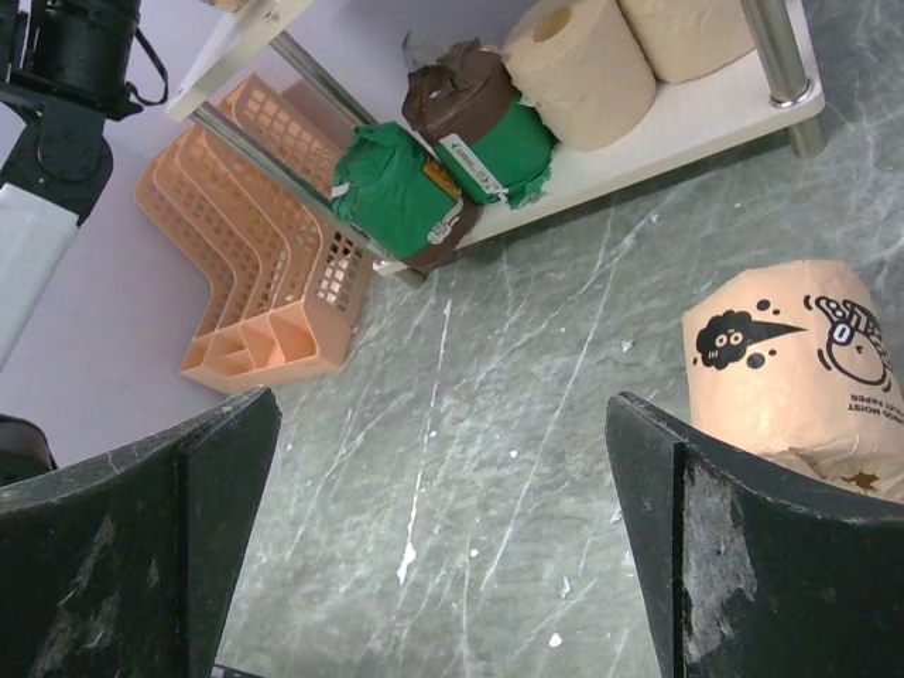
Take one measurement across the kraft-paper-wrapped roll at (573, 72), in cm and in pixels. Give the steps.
Real size ~ 10.5 cm
Opposite edges: (527, 97), (635, 41)
Apparent size = sqrt((635 - 527)**2 + (97 - 41)**2) = 122 px
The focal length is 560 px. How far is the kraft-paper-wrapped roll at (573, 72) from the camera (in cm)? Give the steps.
Distance = focal length * real size / apparent size = 560 * 10.5 / 122 = 48.2 cm
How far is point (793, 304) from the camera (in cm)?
31.9
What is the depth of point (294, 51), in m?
0.65
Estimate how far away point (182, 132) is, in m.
0.91
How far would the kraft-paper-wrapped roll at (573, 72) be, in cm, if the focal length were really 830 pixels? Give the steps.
Distance = focal length * real size / apparent size = 830 * 10.5 / 122 = 71.4 cm
